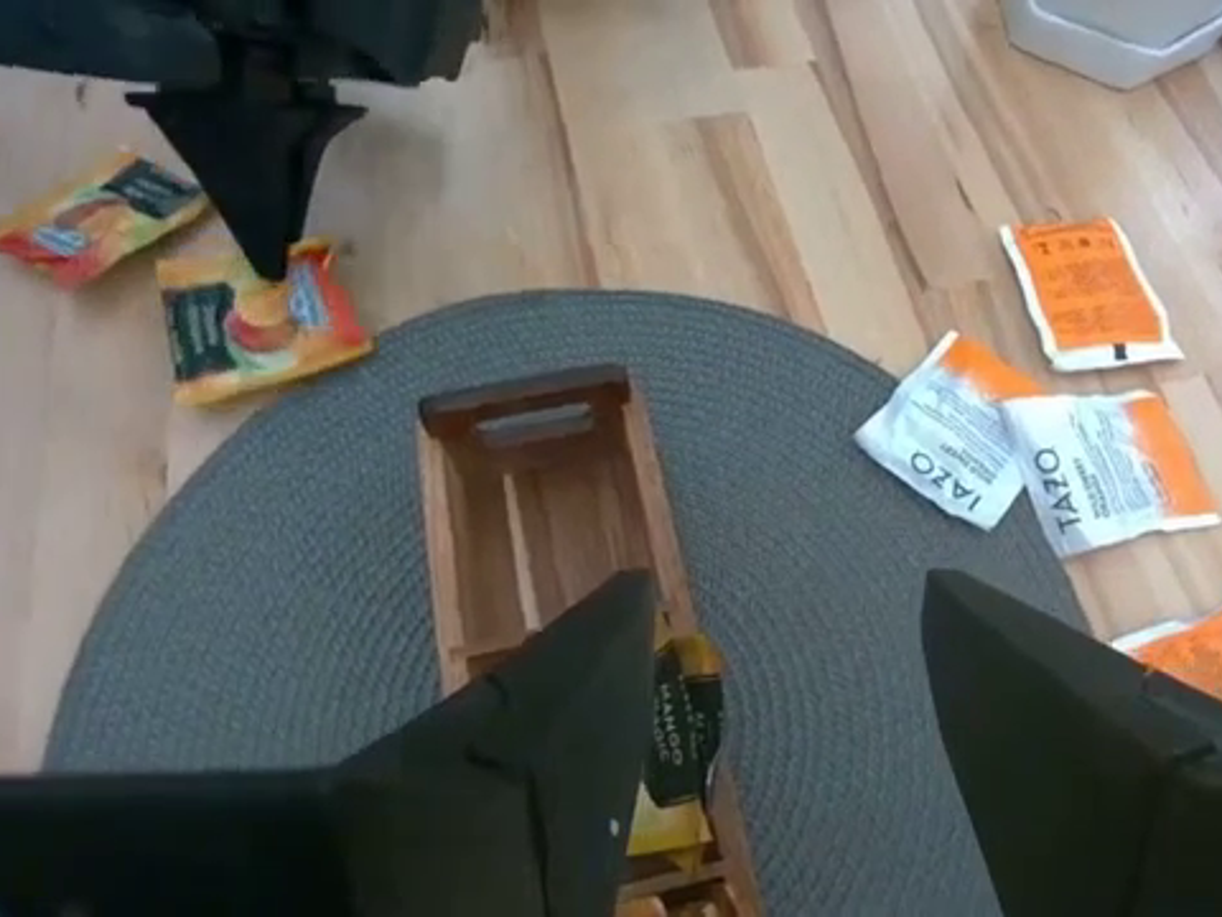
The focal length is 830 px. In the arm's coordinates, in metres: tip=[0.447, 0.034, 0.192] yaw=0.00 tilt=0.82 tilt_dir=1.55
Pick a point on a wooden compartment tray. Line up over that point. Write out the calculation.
Wooden compartment tray: pixel (540, 475)
Where the gripper would land: (731, 771)
Offset right in the image ≈ -0.075 m
Offset up in the image ≈ 0.107 m
Image right, in the arm's axes = (cos(yaw), sin(yaw)) = (cos(0.00), sin(0.00)) = (1.000, 0.000)
Image up, in the arm's axes = (-sin(yaw), cos(yaw)) = (0.000, 1.000)
Move = offset right × image right + offset up × image up = -0.075 × (1.000, 0.000) + 0.107 × (0.000, 1.000) = (-0.075, 0.107) m
Target = tip + move = (0.447, 0.034) + (-0.075, 0.107) = (0.372, 0.141) m
Distance to move = √((-0.075)² + 0.107²) = 0.131 m
Already lined up (within 0.02 m)? 0.131 ≥ 0.02, so no
